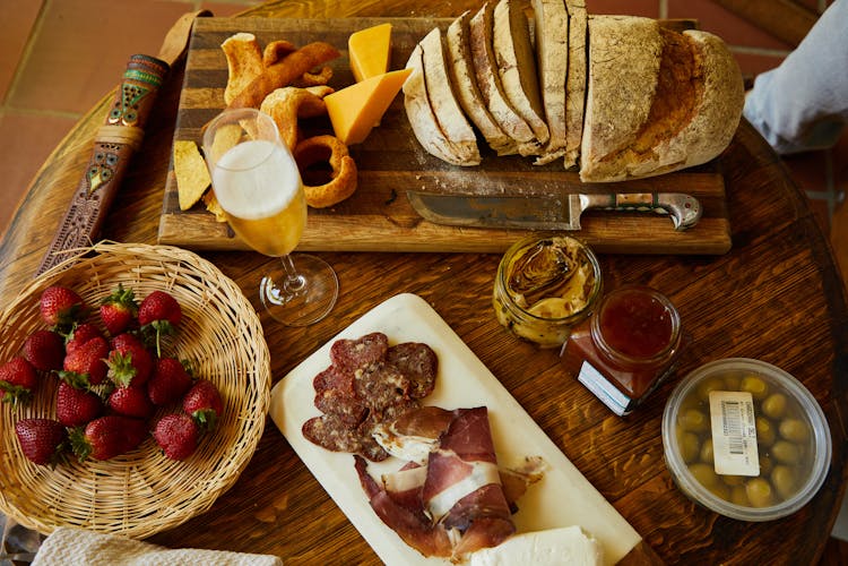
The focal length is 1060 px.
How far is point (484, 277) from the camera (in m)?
0.933
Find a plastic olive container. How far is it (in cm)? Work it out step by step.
Pixel: (745, 439)
Edge pixels: (672, 393), (820, 487)
Apparent size = √((820 − 672)² + (487 − 393)²) = 175 px
Actual size ≈ 13.5 cm
Distance from the camera = focal length × actual size ÷ apparent size = 1060 × 13.5 ÷ 175 = 81.8 cm
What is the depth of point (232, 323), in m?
0.894
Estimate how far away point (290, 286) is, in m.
0.939
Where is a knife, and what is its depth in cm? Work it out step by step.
Pixel: (550, 208)
Edge pixels: (416, 211), (701, 208)
Apparent size = √((701 − 416)² + (211 − 208)²) = 285 px
Actual size ≈ 24.6 cm
Distance from the camera = focal length × actual size ÷ apparent size = 1060 × 24.6 ÷ 285 = 91.5 cm
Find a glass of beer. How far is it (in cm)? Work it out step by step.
Pixel: (268, 211)
Edge pixels: (227, 111), (311, 322)
Apparent size = √((311 − 227)² + (322 − 111)²) = 227 px
Actual size ≈ 17.2 cm
Distance from the camera = focal length × actual size ÷ apparent size = 1060 × 17.2 ÷ 227 = 80.3 cm
